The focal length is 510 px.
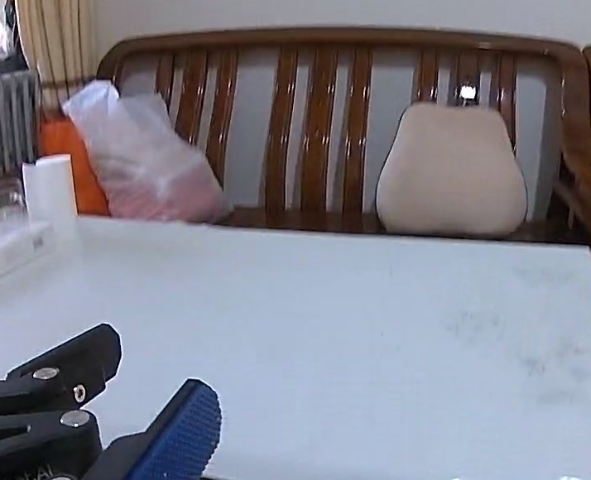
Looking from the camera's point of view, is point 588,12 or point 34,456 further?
point 588,12

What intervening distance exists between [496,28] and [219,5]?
3.079ft

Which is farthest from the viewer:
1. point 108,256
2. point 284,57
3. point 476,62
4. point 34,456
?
point 284,57

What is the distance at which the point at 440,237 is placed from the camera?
1365 millimetres

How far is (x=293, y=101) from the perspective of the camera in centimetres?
163.1

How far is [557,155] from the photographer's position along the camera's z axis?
56.67 inches

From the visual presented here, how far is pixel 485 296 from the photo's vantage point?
565mm

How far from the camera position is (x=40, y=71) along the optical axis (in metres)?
1.494

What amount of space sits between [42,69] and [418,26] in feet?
4.111

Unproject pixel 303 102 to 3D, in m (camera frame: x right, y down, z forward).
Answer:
(0.014, -0.445, 1.624)

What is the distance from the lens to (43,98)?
151.9 centimetres

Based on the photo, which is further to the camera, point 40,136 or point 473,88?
point 473,88

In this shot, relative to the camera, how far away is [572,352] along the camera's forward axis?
437 millimetres

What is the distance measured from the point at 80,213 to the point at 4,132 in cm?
44.4

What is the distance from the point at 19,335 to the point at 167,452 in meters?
0.523

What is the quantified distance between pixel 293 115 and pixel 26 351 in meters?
1.286

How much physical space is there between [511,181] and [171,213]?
0.922 m

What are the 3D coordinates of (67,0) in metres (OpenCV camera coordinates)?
(-0.838, -0.794, 1.500)

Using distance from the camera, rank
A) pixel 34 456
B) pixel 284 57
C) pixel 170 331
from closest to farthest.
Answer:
pixel 34 456
pixel 170 331
pixel 284 57

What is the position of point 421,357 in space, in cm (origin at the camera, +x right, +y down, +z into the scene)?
(11.6, 11.1, 46.1)

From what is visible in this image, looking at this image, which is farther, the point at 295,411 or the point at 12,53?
the point at 12,53

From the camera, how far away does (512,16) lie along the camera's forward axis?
1410mm

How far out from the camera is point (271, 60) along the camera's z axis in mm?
1634
